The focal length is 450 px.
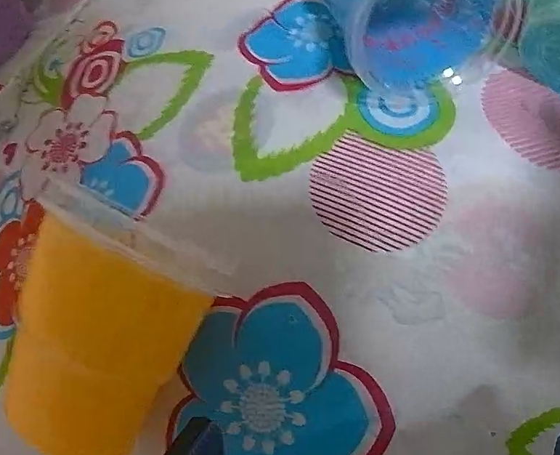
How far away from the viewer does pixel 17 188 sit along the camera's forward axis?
0.231 m

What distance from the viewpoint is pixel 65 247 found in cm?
11.7

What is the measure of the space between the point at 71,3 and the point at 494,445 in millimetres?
403

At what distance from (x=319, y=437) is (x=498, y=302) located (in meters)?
0.082

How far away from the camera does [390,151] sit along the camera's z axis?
18.2 centimetres

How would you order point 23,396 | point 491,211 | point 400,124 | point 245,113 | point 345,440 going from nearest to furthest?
1. point 23,396
2. point 345,440
3. point 491,211
4. point 400,124
5. point 245,113

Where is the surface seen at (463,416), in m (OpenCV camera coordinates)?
(0.062, 0.065, 0.134)

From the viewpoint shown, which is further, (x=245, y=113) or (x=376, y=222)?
(x=245, y=113)

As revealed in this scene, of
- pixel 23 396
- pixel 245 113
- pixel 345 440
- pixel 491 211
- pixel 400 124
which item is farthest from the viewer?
pixel 245 113

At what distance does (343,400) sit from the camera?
0.482ft

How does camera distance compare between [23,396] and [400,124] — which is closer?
[23,396]

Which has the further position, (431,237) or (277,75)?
(277,75)

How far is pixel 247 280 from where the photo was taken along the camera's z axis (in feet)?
0.569

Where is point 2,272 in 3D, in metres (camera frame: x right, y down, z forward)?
(-0.155, 0.016, 0.211)

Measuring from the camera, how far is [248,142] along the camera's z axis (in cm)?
20.0

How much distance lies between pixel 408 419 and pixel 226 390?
0.068 meters

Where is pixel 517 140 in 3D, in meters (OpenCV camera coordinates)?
(0.100, -0.041, 0.171)

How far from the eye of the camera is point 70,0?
30.9cm

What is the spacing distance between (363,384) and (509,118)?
13.2 centimetres

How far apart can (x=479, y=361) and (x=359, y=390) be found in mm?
45

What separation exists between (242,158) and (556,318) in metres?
0.146

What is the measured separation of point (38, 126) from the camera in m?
0.247

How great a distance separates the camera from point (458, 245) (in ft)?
0.522
